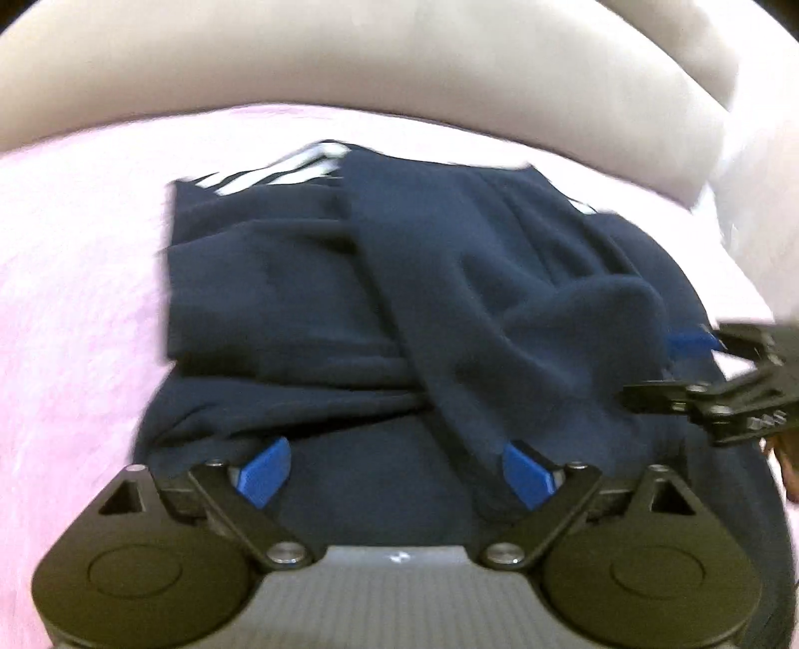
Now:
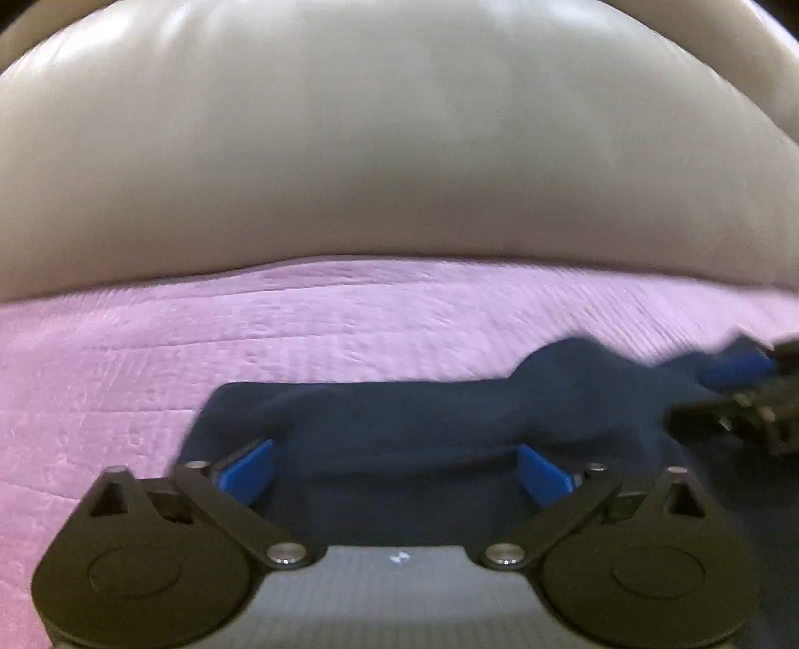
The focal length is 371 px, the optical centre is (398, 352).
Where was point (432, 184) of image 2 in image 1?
[341, 63]
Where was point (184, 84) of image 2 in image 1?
out of view
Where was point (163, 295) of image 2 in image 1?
[140, 133]
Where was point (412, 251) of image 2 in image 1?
[322, 106]
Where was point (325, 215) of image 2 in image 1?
[264, 80]
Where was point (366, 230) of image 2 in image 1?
[291, 91]
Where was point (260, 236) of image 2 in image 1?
[216, 93]
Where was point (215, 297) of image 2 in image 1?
[181, 131]
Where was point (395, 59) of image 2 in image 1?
out of view
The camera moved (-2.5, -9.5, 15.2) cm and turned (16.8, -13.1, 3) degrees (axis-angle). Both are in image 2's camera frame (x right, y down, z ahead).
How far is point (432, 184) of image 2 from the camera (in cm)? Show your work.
Same point in image 1: (341, 63)
Lens distortion: too large to triangulate
Depth: about 31.5 cm
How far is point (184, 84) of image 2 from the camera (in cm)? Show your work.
Same point in image 1: out of view, so can't triangulate
Depth: about 22.9 cm
